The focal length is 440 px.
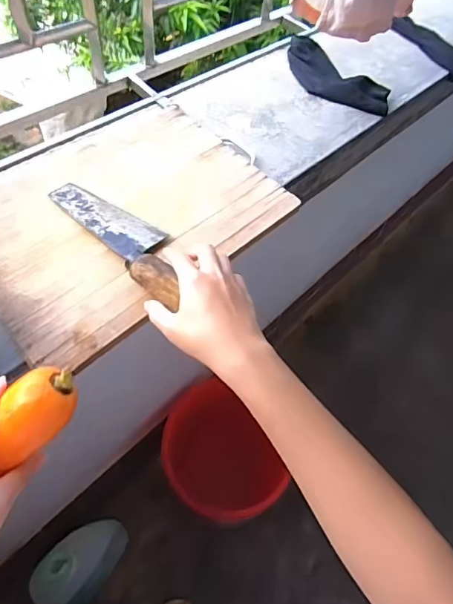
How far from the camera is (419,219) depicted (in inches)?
74.48

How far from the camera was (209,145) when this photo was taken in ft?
2.097

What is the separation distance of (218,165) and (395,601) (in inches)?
20.30

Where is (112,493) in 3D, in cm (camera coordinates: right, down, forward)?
(-30.9, 50.1, 131.0)

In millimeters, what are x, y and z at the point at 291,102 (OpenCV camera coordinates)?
(116, -361, 741)

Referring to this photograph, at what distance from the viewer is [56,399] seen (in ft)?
1.113

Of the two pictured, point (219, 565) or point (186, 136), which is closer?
point (186, 136)

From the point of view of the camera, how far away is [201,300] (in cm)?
36.3

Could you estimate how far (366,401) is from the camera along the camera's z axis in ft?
4.427

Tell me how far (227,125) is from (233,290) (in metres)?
0.413

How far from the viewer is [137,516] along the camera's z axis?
1311mm

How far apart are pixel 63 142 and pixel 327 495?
0.590 metres

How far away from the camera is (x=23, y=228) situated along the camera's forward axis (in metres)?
0.535

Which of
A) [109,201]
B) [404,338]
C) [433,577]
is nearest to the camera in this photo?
[433,577]

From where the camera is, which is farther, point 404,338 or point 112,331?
point 404,338

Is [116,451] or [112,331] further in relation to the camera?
[116,451]

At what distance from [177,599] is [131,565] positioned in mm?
146

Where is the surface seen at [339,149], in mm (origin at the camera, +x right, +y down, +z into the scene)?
(186, -256, 691)

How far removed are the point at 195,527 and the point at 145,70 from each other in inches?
45.41

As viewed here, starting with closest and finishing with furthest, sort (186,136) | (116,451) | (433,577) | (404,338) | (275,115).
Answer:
(433,577) < (186,136) < (275,115) < (116,451) < (404,338)

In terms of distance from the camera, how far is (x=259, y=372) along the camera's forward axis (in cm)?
33.7

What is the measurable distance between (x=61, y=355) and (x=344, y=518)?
0.297 meters

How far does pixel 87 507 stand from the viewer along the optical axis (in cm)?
130.5
